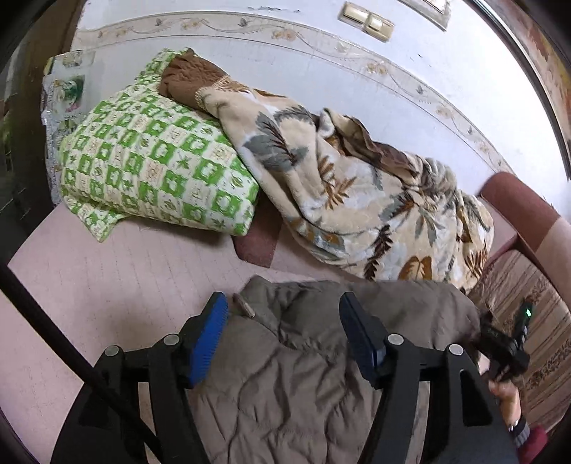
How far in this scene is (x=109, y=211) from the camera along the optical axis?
37.5 centimetres

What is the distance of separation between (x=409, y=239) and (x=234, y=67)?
68.7cm

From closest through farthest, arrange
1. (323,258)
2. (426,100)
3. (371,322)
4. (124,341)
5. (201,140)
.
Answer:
(371,322)
(124,341)
(201,140)
(323,258)
(426,100)

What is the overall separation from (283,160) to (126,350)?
405 millimetres

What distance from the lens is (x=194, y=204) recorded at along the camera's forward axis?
0.336 m

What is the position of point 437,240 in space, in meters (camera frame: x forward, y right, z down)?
(0.508, 0.428, 0.006)

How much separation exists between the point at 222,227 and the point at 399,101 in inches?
26.30

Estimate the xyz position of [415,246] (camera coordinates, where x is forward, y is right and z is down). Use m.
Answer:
(0.501, 0.341, 0.021)

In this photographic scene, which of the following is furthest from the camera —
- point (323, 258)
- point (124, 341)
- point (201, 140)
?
point (323, 258)

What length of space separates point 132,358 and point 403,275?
0.583 meters

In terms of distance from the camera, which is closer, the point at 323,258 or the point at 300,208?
the point at 300,208

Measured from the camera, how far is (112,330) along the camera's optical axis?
0.813 ft

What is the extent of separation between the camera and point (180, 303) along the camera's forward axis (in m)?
0.342

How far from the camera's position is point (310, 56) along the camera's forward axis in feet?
1.564

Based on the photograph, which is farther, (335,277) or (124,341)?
(335,277)

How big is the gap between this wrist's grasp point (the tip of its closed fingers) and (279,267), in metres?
0.379

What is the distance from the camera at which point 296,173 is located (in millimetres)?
384

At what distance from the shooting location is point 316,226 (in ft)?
1.419

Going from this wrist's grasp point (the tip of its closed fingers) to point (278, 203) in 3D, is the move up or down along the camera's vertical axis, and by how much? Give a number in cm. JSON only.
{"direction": "up", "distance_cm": 9.8}

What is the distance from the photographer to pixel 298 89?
21.27 inches

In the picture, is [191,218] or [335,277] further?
[335,277]

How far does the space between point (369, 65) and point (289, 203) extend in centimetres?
53.8

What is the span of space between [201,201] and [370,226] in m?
0.352

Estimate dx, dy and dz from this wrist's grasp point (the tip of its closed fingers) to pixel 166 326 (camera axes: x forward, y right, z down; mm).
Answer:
(168, -190, 108)

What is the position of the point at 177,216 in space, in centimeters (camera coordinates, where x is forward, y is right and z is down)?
(35.7, -19.0, -4.0)

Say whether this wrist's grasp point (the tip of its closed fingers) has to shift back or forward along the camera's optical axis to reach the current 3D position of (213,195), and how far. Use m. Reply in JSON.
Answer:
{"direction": "forward", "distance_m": 0.203}

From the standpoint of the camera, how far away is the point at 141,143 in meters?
0.305
